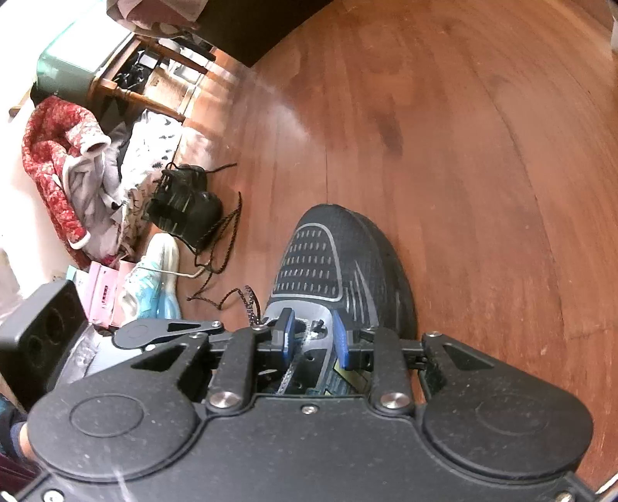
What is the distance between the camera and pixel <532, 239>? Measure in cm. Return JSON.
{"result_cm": 14.5}
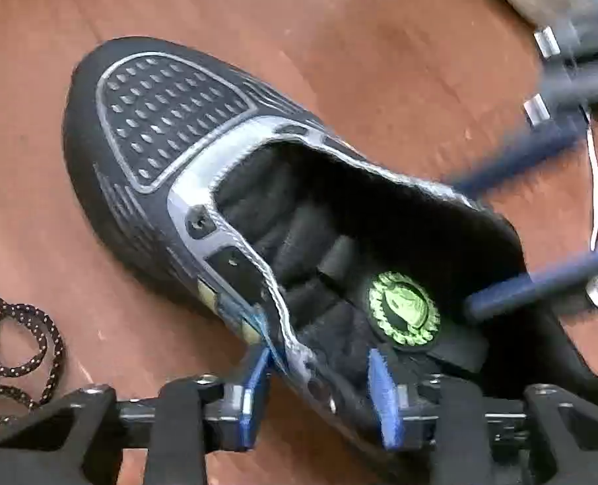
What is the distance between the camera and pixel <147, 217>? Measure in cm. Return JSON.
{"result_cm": 17.7}
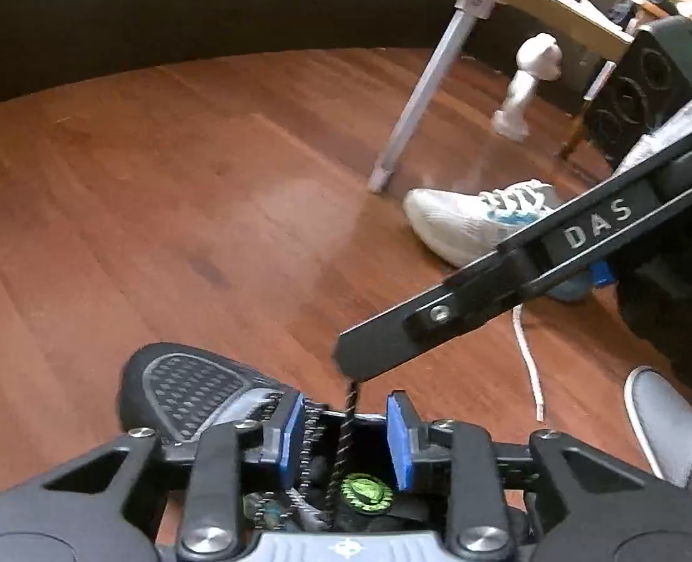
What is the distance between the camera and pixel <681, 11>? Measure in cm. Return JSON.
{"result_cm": 65.4}
